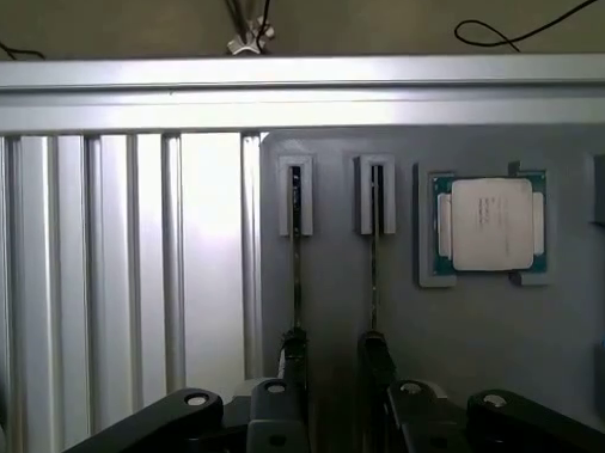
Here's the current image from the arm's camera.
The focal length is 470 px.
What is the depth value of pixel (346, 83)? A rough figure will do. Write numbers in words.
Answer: Twenty-three centimetres.
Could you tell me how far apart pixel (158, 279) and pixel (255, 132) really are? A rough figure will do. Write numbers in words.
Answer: Nine centimetres.
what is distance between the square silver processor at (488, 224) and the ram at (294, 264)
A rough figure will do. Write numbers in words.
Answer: Nine centimetres.
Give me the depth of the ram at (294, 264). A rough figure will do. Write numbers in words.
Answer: Twenty-three centimetres.
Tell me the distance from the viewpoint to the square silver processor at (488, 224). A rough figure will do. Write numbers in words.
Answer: Twenty-two centimetres.
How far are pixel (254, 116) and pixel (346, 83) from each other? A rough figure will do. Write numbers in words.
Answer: Five centimetres.
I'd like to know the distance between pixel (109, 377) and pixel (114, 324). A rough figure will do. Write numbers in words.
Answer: Three centimetres.
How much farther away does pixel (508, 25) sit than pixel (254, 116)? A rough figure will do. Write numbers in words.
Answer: Eighty-six centimetres.
